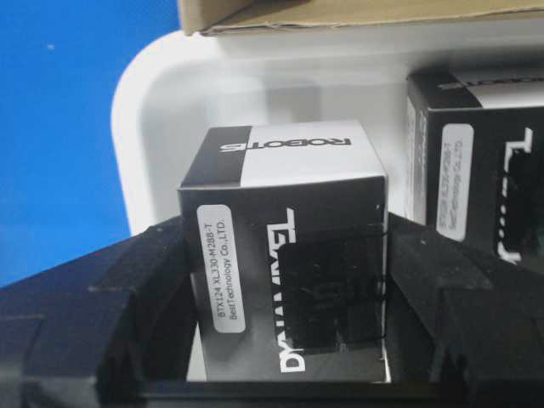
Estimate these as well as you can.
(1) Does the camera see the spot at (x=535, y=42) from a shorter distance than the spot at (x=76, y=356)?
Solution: no
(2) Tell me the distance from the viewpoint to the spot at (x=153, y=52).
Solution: around 7.0 in
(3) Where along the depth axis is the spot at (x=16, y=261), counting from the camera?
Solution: around 10.2 in
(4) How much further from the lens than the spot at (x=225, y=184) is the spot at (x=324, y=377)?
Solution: around 0.9 in
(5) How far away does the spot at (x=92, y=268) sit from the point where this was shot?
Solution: around 4.0 in
